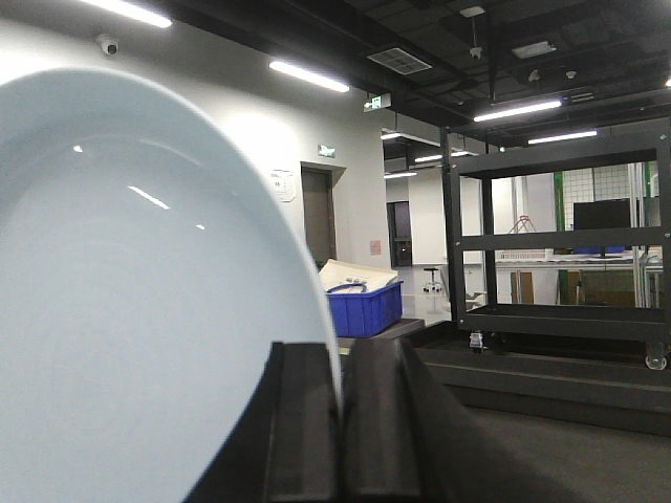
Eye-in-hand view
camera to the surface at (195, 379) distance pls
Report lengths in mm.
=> The surface at (195, 379) sits about 152 mm away.
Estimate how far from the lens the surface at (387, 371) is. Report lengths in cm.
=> Looks like 9.9 cm.
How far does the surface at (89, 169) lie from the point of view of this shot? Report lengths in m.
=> The surface at (89, 169) sits about 0.169 m away.
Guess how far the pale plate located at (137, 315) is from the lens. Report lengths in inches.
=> It's about 6.3 in away.
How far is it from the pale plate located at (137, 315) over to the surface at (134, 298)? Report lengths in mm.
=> That's roughly 6 mm.
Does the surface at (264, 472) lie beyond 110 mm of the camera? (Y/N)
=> N
